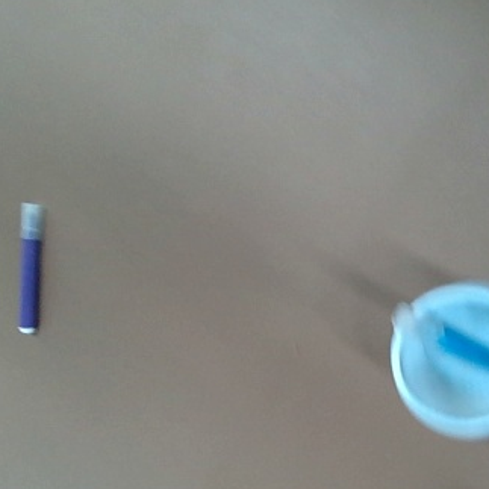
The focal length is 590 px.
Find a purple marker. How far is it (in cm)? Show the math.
Location: (34, 212)
Edge pixels: (27, 333), (32, 203)
Size in the image = √((32 - 27)² + (333 - 203)²) = 130 px
Real size ≈ 13.3 cm
Distance from the camera = focal length · real size / size in the image = 590 · 13.3 / 130 = 60.4 cm
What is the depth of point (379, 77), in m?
0.450
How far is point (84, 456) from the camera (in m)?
0.608
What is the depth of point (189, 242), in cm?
52.9
